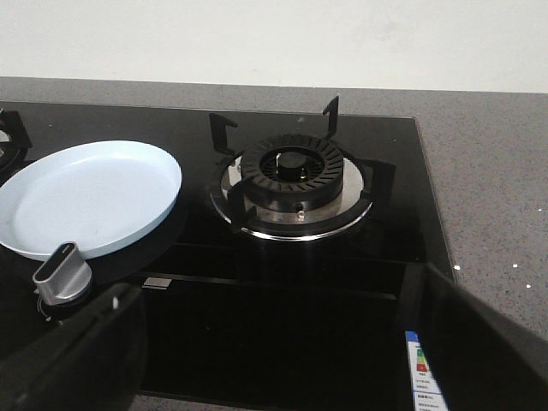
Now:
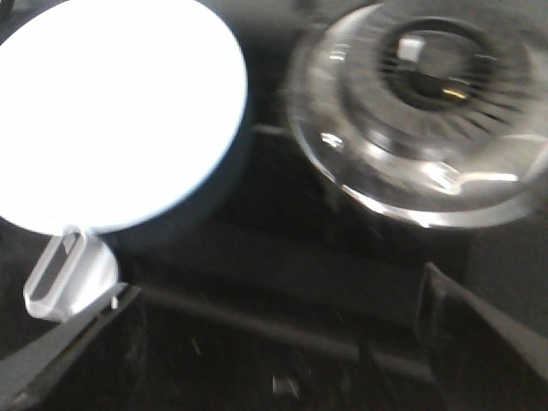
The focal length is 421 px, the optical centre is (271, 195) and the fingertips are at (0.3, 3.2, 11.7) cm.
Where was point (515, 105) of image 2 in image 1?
[339, 171]
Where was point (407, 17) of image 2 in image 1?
[273, 147]
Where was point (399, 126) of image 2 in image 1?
[273, 189]
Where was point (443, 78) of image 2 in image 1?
[296, 168]
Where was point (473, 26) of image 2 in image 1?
[310, 148]
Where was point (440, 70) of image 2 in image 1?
[294, 165]
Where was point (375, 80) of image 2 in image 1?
[259, 171]
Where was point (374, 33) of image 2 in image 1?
[256, 153]
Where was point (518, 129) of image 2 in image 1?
[342, 185]
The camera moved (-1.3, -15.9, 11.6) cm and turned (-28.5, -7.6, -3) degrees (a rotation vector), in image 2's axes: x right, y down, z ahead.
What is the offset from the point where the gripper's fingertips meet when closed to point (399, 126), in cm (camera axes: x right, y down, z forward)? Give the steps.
Match in image 1: (273, 189)
Lens distortion: small
Corrected for the turn = (273, 189) rotated by (28.5, 7.6, 3) degrees = (341, -41)
Parallax in y = -41 − 126 = -167 px
Pixels from centre = -41 − 195 = -236 px
Depth = (focal length × move down − pixels from centre × move ahead) / parallax = (421 × (-15.9) − (-236) × 11.6) / (-167) = (-6693.9 − (-2737.6)) / (-167) = -3956.3 / (-167) = 23.7 cm
Right of the camera = (x − centre x) × depth / focal length = (399 − 271) × 23.7 / 421 = 7.2 cm
Down from the camera = (y − centre y) × depth / focal length = (126 − 195) × 23.7 / 421 = -3.9 cm
From the fingertips = (right, down, depth) − fingertips = (7.2, -3.9, 23.7) − (0.3, 3.2, 11.7) = (6.9, -7.1, 12.0) cm
Between the fingers? no
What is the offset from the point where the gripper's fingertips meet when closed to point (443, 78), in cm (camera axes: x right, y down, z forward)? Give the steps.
Match in image 1: (296, 168)
Lens distortion: small
Corrected for the turn = (296, 168) rotated by (28.5, 7.6, 3) degrees = (372, -70)
Parallax in y = -70 − 78 = -148 px
Pixels from centre = -70 − 195 = -265 px
Depth = (focal length × move down − pixels from centre × move ahead) / parallax = (421 × (-15.9) − (-265) × 11.6) / (-148) = (-6693.9 − (-3074)) / (-148) = -3619.9 / (-148) = 24.5 cm
Right of the camera = (x − centre x) × depth / focal length = (443 − 271) × 24.5 / 421 = 10.0 cm
Down from the camera = (y − centre y) × depth / focal length = (78 − 195) × 24.5 / 421 = -6.8 cm
From the fingertips = (right, down, depth) − fingertips = (10.0, -6.8, 24.5) − (0.3, 3.2, 11.7) = (9.7, -10.0, 12.8) cm
Between the fingers? no
